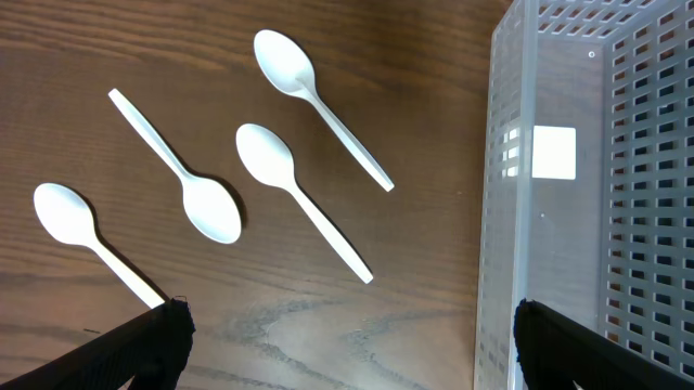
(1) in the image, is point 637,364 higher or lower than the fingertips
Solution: lower
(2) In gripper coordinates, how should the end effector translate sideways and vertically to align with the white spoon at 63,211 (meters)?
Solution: left by 0.24 meters, then down by 0.07 meters
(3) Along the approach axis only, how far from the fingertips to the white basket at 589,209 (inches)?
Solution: approximately 8 inches
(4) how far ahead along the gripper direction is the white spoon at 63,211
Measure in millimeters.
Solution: approximately 182 millimeters
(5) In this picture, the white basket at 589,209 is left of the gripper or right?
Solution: right
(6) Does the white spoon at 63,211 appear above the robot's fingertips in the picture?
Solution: yes
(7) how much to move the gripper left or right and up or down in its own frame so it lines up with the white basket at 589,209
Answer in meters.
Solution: right by 0.21 meters, then down by 0.07 meters
